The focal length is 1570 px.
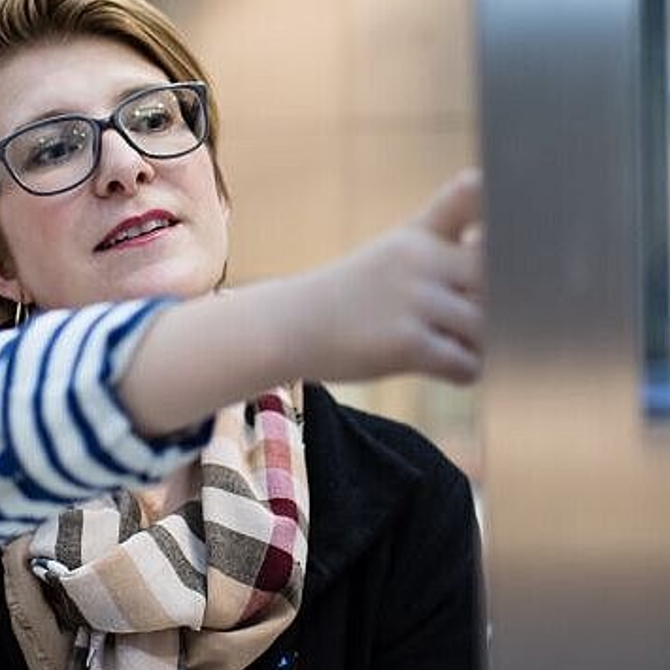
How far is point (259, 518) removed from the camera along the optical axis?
1175 millimetres

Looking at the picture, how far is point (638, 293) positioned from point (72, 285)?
0.68 m

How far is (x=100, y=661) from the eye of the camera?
45.5 inches

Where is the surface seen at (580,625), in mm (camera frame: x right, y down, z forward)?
(98, 116, 642)

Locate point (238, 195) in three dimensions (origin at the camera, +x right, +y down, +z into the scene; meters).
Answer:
(-0.44, -0.64, 7.20)

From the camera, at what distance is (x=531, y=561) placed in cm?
64

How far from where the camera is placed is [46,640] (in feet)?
3.88

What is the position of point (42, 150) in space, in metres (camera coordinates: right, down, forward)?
(-0.23, -0.15, 1.23)

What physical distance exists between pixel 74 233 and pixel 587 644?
68cm

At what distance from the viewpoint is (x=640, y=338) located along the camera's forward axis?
633 millimetres

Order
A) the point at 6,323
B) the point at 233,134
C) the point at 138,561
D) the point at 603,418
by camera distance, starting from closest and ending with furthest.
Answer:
the point at 603,418 < the point at 138,561 < the point at 6,323 < the point at 233,134

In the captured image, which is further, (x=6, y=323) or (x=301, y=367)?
(x=6, y=323)

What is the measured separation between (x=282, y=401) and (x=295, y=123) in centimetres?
605

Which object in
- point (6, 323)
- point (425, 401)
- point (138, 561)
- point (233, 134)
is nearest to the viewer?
point (138, 561)

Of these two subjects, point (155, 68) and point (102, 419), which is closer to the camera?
point (102, 419)

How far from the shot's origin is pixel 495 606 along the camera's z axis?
0.64 meters

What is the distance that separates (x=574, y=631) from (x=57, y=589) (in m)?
0.63

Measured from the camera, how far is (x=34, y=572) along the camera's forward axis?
120 cm

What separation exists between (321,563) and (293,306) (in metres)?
0.59

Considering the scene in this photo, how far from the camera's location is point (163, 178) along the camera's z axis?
1.23 m

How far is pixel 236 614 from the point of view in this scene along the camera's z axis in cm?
114

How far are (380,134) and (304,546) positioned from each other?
6124 millimetres

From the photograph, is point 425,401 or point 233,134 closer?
point 425,401
